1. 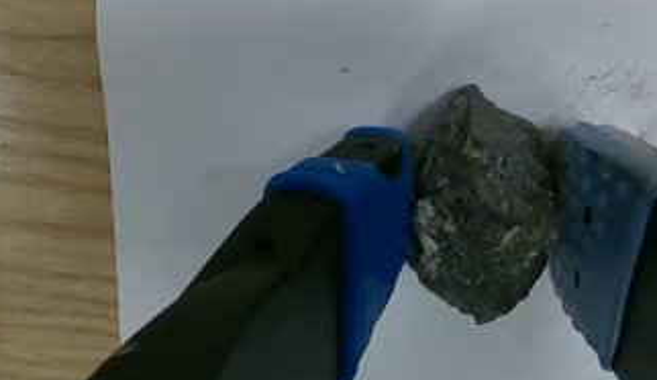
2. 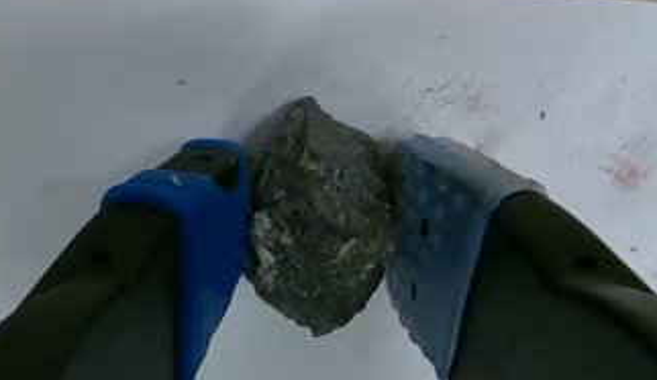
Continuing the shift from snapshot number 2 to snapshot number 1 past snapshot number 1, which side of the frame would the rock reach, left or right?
Right
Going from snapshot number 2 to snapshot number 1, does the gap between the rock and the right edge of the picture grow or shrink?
Shrink
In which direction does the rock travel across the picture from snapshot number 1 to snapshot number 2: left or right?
Left
